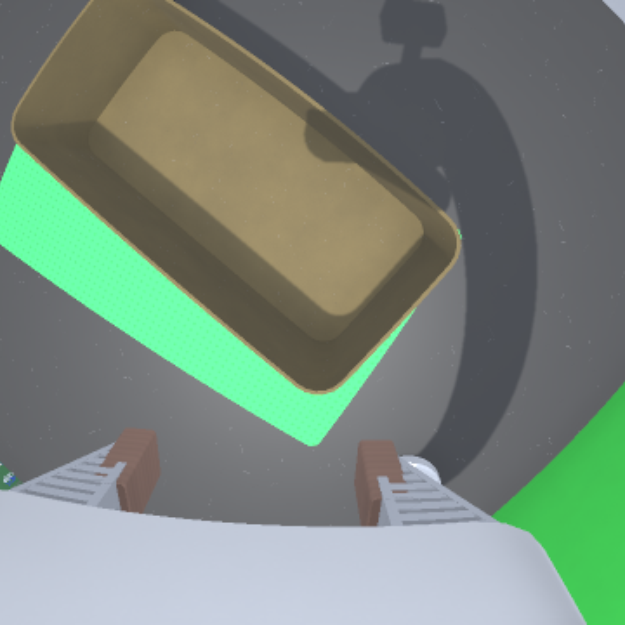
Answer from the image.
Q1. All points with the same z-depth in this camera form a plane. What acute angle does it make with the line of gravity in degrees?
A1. 77

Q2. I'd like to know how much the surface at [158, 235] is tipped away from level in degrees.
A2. 90

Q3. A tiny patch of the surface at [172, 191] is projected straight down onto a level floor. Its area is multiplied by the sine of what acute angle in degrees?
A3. 90

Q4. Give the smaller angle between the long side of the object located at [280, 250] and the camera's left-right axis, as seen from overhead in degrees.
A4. 41

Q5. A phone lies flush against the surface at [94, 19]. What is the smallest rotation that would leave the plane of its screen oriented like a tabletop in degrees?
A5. 90

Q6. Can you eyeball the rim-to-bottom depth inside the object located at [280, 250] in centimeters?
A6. 14.2

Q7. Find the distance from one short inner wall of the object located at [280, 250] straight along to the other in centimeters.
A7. 37.3

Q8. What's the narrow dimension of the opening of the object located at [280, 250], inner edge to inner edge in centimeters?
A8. 17.3

